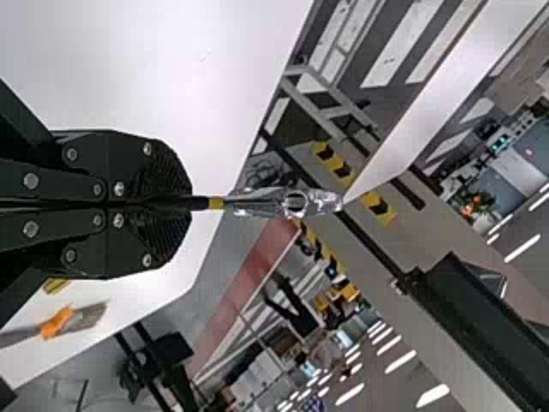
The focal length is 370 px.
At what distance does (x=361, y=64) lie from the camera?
2319 mm

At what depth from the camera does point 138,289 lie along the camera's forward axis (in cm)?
76.9

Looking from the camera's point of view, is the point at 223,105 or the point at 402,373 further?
the point at 402,373

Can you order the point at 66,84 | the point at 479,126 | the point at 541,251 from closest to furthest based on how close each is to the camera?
the point at 66,84 < the point at 541,251 < the point at 479,126

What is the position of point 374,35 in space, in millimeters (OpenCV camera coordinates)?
(598, -1018, 2156)

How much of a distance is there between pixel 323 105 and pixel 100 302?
2.060 m

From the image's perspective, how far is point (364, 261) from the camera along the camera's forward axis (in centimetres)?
275.0

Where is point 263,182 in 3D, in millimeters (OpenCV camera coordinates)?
(-73, -166, 2690)

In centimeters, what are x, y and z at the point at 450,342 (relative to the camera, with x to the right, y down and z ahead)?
(121.8, 94.8, 246.9)

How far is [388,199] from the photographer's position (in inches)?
107.42

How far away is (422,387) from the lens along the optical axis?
549.9cm

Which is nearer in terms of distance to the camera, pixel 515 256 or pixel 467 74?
pixel 467 74

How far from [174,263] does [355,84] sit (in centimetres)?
210.3

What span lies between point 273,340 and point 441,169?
6093 mm

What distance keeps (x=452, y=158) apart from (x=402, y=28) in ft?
26.290

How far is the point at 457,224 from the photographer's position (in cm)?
275.8

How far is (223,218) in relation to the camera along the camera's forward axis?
279.7 cm

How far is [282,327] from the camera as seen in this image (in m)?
9.203

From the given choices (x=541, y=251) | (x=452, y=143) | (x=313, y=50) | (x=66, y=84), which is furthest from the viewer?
(x=452, y=143)

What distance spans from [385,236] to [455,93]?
1429 millimetres

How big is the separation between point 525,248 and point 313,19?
26.273ft

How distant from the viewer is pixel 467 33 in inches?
36.24

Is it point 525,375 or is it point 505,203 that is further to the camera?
point 505,203
